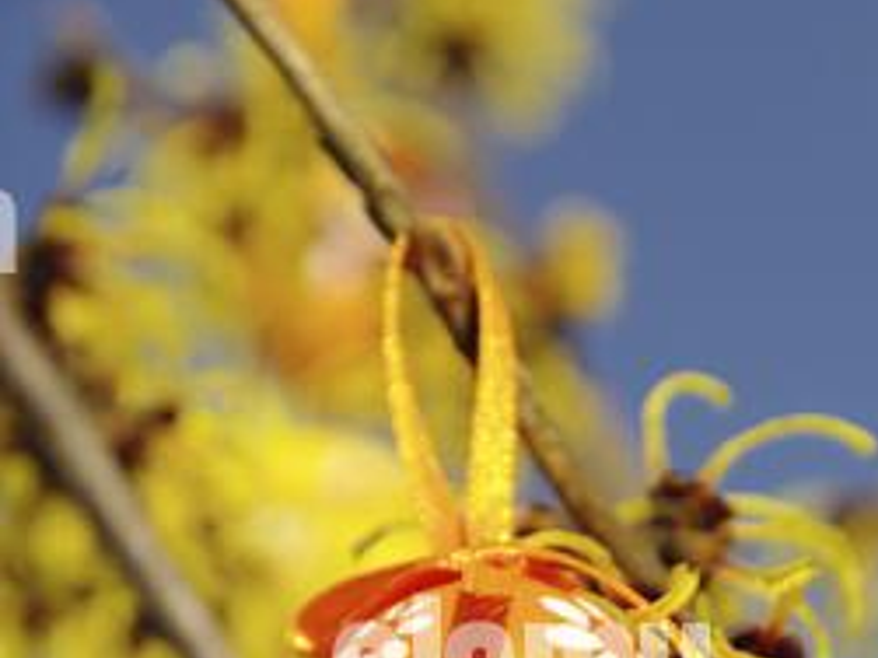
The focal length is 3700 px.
Please estimate the real-world length of the yellow ribbon, taking its longest visible dimension. (Unit: cm)
=> 2.4
Estimate the yellow ribbon's real width, not how big it looks in the image. (Unit: cm)
=> 0.9
